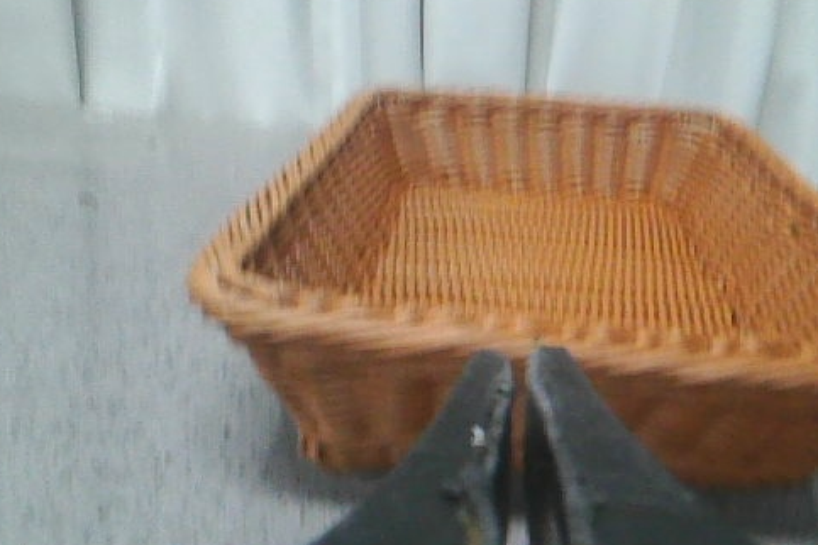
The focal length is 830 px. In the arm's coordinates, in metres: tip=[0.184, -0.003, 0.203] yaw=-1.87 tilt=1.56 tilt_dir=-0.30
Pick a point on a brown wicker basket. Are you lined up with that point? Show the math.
Brown wicker basket: at (442, 227)
Spot straight below the gripper: below the image
Gap right in the image ≈ -0.023 m
Gap up in the image ≈ 0.336 m
Image right, in the arm's axes = (cos(yaw), sin(yaw)) = (cos(-1.87), sin(-1.87)) = (-0.295, -0.956)
Image up, in the arm's axes = (-sin(yaw), cos(yaw)) = (0.956, -0.295)
Move = gap right · image right + gap up · image up = -0.023 · (-0.295, -0.956) + 0.336 · (0.956, -0.295) = (0.328, -0.077) m
New position = tip + move = (0.184, -0.003) + (0.328, -0.077) = (0.512, -0.080) m
Distance to move = √(0.328² + (-0.077)²) = 0.337 m
Lined up (within 0.02 m)? 0.337 ≥ 0.02, so no
